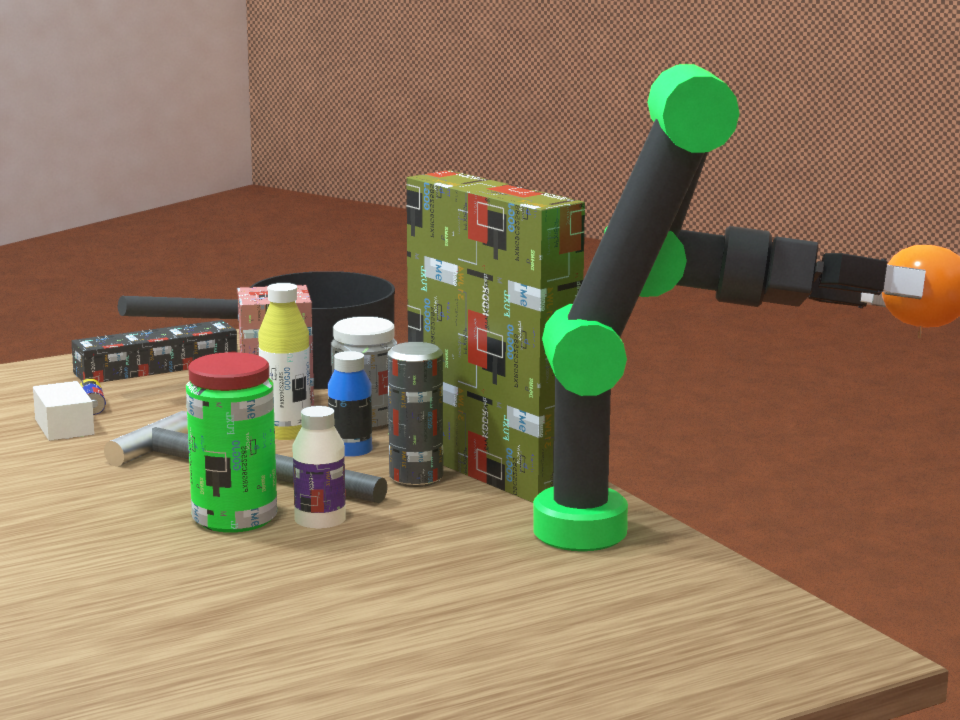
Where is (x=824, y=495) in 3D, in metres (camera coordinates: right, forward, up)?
(0.654, 3.490, -0.257)

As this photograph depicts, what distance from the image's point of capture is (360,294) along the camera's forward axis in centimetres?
220.5

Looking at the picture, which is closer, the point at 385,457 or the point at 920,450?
the point at 385,457

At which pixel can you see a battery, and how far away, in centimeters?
(94, 394), 198.6 centimeters

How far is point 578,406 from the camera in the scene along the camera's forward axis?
1612 mm

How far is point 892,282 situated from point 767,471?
6.747 ft

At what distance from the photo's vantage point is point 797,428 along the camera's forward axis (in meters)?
3.859

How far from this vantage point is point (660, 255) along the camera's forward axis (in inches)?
63.82

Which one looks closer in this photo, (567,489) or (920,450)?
(567,489)

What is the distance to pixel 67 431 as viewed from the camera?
1.917 metres

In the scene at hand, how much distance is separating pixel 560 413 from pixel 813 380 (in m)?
2.641

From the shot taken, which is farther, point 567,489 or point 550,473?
point 550,473

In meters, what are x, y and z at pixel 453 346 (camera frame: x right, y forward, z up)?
(-0.026, 1.794, 0.013)

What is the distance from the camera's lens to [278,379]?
6.226 feet

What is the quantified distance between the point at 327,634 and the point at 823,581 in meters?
1.786

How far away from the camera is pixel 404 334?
4.522 meters

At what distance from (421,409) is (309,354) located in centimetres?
24.7

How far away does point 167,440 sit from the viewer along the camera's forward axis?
6.089 ft
